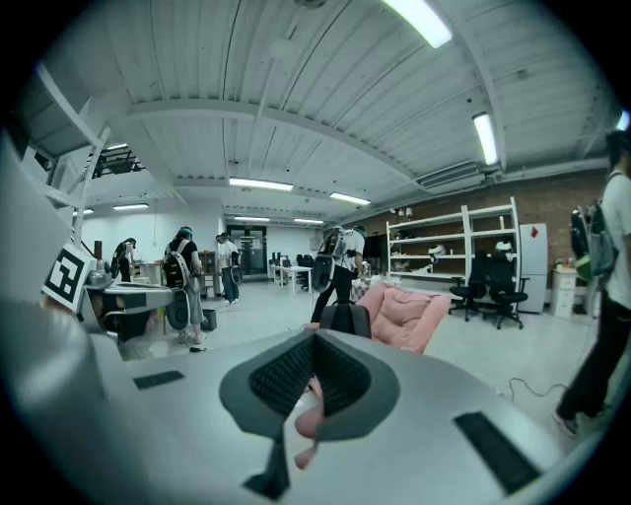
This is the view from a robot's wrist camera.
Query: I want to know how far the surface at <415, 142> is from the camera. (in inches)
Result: About 72.0 in.
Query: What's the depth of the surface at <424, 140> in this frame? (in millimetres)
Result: About 1741 mm.
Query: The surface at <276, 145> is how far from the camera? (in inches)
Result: About 80.7 in.
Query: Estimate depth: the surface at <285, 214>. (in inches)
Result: About 206.2 in.
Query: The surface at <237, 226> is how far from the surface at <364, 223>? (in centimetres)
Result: About 468.6 cm.
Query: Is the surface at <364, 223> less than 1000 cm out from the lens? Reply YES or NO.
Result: YES.
